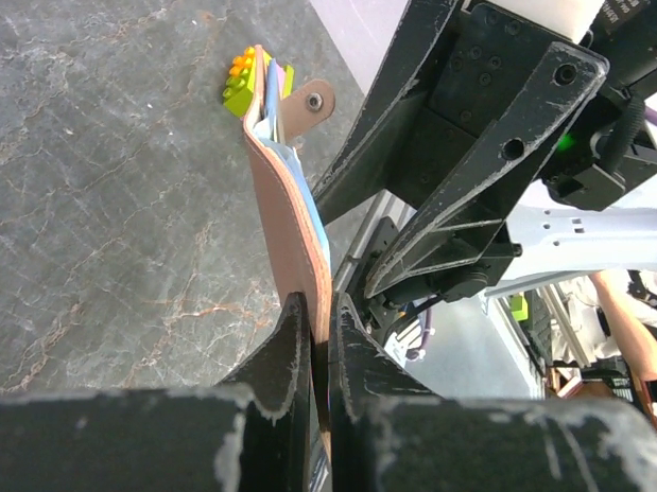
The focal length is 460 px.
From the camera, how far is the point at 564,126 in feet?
0.617

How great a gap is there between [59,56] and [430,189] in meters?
0.244

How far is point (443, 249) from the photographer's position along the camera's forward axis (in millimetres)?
216

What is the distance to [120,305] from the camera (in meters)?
0.266

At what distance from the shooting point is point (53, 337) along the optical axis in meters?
0.231

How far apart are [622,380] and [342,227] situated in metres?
3.481

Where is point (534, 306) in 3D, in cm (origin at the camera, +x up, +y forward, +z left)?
(-13.0, 97.3, -43.8)

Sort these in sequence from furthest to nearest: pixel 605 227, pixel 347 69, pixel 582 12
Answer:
pixel 347 69 > pixel 605 227 > pixel 582 12

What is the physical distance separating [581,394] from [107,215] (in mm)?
3549

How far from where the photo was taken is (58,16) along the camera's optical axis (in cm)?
29.4

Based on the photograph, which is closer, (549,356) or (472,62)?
(472,62)

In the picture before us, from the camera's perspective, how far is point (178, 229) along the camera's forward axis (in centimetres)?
31.8

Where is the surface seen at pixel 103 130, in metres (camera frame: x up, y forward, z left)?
(0.074, 0.294, 0.145)

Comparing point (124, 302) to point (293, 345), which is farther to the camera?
point (124, 302)

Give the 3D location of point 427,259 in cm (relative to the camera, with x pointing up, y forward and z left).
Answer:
(-0.6, 20.9, -4.5)

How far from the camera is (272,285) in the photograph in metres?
0.378

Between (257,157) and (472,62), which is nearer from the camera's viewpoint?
(257,157)

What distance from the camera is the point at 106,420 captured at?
0.032 metres

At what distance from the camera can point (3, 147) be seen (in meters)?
0.240

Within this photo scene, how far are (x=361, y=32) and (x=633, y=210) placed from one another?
436 mm

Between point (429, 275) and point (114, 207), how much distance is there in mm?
293

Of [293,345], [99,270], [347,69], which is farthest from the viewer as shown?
[347,69]

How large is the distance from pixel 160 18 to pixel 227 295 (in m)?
0.234
